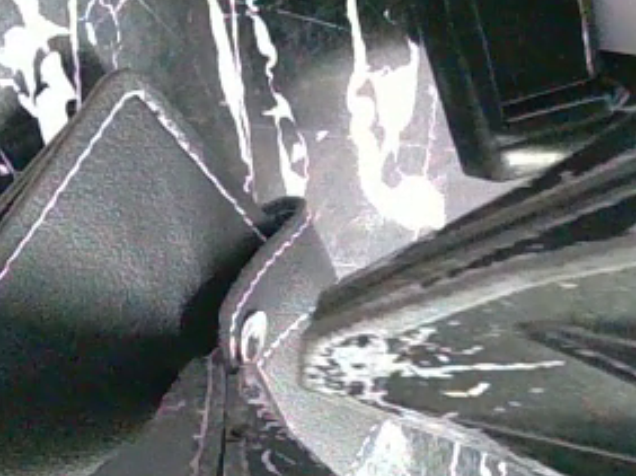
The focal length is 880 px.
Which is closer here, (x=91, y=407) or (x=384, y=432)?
(x=91, y=407)

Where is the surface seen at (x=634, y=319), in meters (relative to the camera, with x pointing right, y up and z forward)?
(0.040, -0.011, 0.117)

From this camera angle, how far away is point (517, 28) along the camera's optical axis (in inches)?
5.98

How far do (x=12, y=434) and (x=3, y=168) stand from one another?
40mm

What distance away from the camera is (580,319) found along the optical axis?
0.390 feet

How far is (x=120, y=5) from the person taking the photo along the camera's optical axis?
13.7 cm

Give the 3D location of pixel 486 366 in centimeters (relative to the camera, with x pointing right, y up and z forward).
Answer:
(2.3, -1.8, 12.6)

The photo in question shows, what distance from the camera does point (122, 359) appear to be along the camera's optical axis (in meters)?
0.14

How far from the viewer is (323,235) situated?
188 millimetres

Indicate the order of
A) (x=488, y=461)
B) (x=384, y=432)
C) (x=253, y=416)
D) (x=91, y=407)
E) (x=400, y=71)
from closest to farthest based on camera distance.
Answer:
(x=253, y=416) < (x=91, y=407) < (x=400, y=71) < (x=384, y=432) < (x=488, y=461)

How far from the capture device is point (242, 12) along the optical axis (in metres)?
0.16

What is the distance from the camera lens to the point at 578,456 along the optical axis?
0.435 feet

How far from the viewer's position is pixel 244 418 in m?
0.11

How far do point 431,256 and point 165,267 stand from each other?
0.04 m

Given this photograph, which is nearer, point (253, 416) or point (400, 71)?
point (253, 416)

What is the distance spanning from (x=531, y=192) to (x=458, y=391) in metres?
0.03

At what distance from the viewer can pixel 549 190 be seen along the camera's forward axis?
0.13 meters

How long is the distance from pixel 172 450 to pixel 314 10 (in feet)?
0.32

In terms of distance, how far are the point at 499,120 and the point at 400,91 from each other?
36 mm

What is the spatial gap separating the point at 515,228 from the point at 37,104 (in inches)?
2.86

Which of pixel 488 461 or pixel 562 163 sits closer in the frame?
pixel 562 163

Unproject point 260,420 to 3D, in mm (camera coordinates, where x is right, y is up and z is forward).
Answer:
(-7, -23, 111)

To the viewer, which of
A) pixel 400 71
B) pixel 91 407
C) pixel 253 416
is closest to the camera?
pixel 253 416
